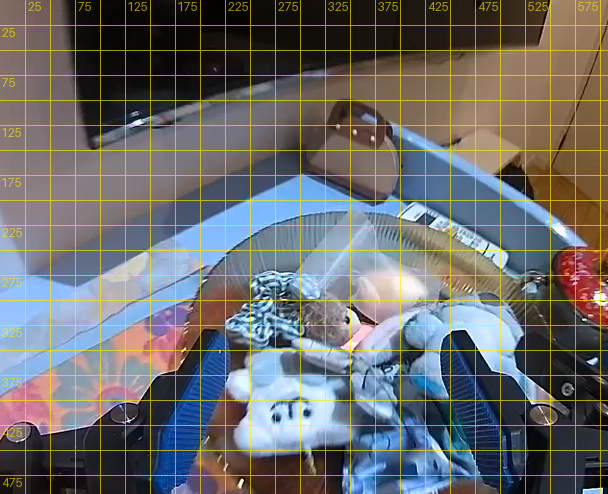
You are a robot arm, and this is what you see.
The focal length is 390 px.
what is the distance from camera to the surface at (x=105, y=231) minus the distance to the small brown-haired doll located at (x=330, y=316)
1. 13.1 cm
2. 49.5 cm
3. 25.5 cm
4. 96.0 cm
1. 13.1 cm
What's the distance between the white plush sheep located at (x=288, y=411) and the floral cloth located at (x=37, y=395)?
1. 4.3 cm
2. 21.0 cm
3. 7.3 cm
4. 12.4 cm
2. 21.0 cm
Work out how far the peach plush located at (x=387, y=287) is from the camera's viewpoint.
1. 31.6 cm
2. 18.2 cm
1. 31.6 cm
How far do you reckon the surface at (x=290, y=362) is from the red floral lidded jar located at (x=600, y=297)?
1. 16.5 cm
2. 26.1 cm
2. 26.1 cm
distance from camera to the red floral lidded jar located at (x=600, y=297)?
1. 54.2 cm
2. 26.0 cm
2. 26.0 cm
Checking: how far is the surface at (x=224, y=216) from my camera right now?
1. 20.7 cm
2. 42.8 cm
2. 42.8 cm
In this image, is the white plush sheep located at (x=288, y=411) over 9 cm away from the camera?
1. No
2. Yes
2. Yes
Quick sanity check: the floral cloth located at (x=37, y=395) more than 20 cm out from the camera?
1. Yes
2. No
1. Yes
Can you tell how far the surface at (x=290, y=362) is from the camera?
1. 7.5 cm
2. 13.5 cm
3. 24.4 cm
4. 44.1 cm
3. 24.4 cm
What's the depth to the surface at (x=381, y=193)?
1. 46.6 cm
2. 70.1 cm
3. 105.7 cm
1. 46.6 cm
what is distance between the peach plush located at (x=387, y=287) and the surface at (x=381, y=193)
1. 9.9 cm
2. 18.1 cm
2. 18.1 cm
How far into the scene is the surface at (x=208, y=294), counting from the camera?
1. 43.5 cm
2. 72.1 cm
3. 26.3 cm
3. 26.3 cm
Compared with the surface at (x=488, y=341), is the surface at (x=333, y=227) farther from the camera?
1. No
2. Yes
2. Yes
